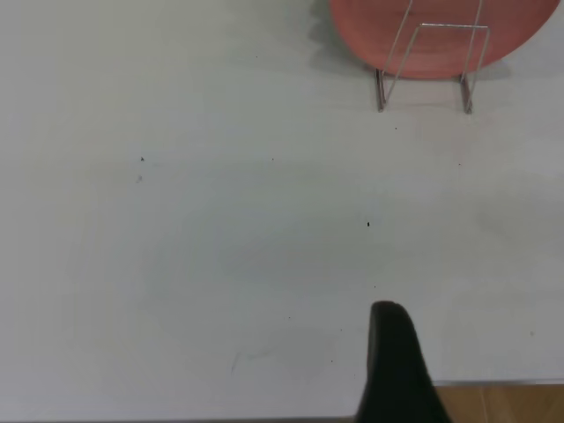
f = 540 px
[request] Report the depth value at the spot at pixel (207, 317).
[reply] roughly 454 millimeters
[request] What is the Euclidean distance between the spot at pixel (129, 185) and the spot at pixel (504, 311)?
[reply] roughly 351 millimeters
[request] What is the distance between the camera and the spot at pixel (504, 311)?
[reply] roughly 457 millimeters
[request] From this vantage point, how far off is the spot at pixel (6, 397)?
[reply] roughly 428 millimeters
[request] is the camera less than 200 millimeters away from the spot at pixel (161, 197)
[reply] no
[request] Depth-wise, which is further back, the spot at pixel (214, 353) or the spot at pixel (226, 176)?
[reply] the spot at pixel (226, 176)
